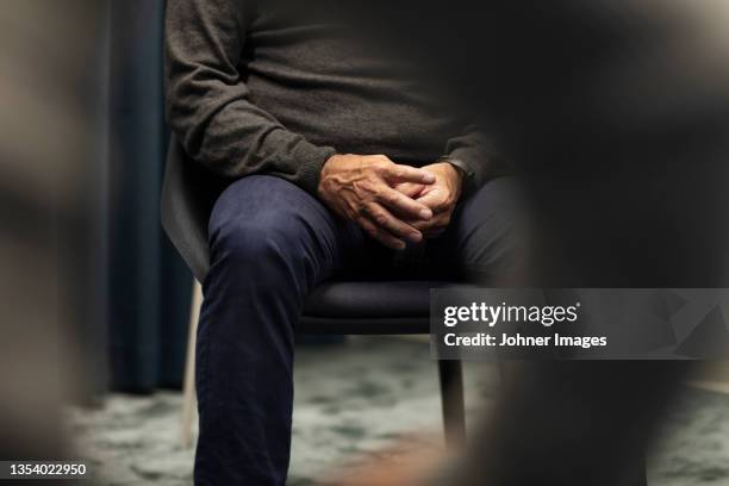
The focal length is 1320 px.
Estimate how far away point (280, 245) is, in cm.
193.1
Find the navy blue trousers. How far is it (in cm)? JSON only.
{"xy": [273, 299], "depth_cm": 191.1}
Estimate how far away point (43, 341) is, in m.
1.885
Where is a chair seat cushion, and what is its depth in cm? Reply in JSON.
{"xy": [371, 299], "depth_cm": 204.9}
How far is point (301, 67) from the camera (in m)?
2.015
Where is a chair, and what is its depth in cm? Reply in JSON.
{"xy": [318, 306], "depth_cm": 203.6}
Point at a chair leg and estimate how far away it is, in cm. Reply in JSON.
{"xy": [191, 368], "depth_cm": 284.6}
